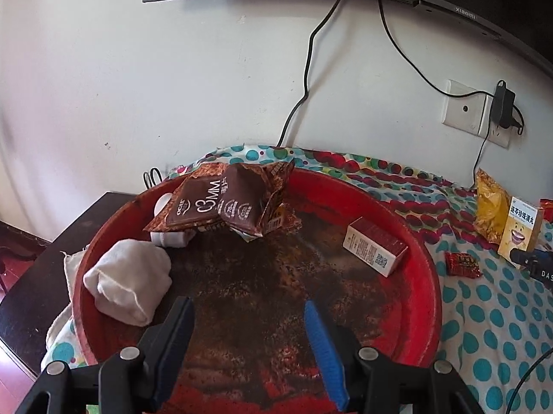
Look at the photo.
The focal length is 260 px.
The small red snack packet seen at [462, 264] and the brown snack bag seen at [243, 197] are 254 mm apart.
